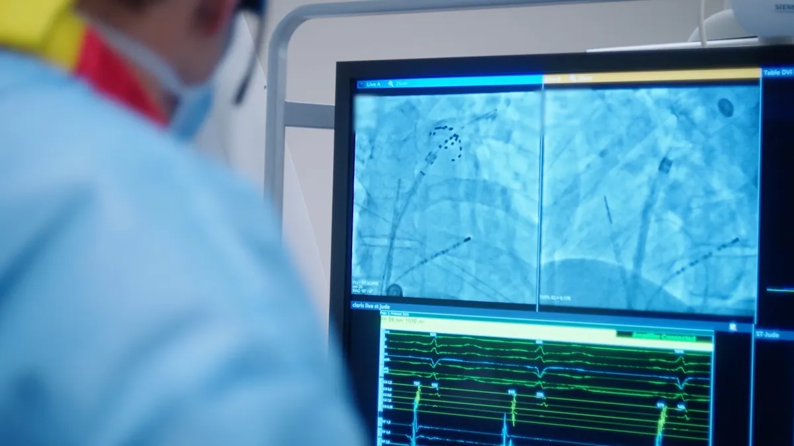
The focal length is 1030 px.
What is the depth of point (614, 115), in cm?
134.5
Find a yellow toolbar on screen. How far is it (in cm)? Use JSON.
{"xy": [654, 75], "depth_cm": 133.0}
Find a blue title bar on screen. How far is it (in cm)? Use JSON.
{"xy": [452, 82], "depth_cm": 141.3}
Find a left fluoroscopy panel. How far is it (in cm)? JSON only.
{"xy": [447, 195], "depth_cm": 141.4}
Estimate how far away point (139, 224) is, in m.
0.807
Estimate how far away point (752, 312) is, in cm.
127.8
